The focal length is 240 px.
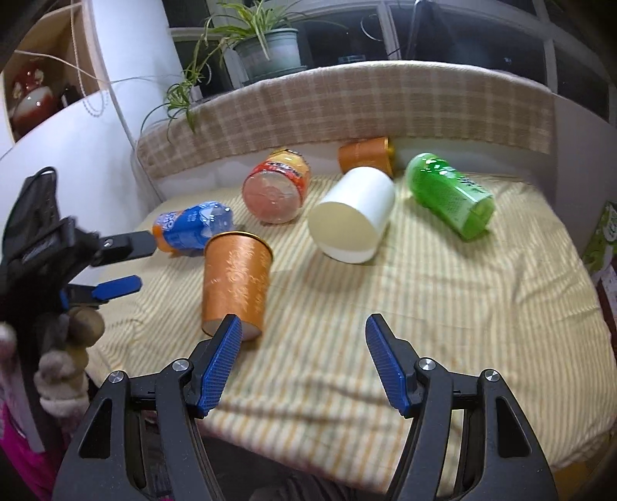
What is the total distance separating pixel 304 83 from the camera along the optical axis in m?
0.31

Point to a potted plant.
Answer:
[266,46]

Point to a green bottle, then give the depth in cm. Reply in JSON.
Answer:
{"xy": [449, 195], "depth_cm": 22.4}

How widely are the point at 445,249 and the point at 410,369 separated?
20.8 centimetres

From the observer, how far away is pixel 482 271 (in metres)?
0.19

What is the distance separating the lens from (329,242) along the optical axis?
9.57 inches

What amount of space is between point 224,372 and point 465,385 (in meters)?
0.09

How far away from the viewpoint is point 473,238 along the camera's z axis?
22.9 cm

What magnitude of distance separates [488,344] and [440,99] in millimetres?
348

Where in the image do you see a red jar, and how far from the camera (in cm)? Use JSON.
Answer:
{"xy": [278, 191], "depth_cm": 29.7}

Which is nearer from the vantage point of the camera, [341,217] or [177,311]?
[341,217]

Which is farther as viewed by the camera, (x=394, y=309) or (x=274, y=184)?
(x=274, y=184)

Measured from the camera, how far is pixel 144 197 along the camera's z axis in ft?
1.82

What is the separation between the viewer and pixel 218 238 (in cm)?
20.7

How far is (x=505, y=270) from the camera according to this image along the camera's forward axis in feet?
0.59

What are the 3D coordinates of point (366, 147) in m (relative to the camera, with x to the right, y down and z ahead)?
(0.097, -0.171, 0.337)

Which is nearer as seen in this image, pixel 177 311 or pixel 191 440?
pixel 191 440

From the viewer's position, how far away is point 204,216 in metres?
0.28

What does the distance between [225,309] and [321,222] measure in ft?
0.40

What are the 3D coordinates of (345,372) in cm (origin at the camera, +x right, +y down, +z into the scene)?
(3.2, 9.1, 16.7)

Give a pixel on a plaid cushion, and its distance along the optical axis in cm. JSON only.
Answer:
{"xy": [347, 112], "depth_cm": 33.3}
